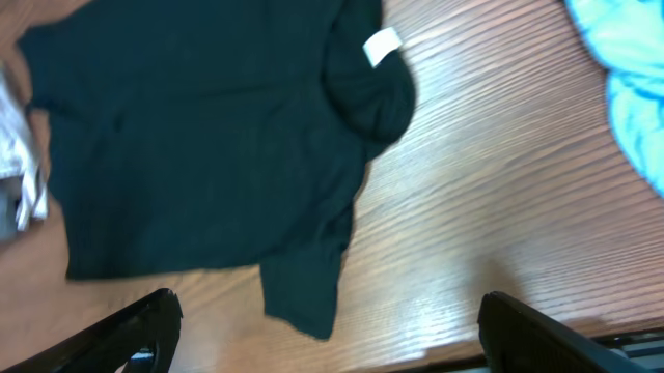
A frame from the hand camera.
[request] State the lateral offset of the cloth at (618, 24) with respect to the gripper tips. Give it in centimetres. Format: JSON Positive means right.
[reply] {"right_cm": 24.5}
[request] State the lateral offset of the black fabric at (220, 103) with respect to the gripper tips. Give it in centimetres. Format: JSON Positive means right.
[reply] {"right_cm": -15.0}
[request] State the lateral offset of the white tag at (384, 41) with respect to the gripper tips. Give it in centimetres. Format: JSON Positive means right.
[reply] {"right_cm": 5.9}
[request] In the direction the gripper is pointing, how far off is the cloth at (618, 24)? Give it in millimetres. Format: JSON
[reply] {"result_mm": 246}
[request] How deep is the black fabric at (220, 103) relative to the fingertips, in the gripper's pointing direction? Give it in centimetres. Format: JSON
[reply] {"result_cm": 38.7}
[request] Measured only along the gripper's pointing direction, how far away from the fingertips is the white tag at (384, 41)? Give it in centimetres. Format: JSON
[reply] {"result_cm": 33.4}
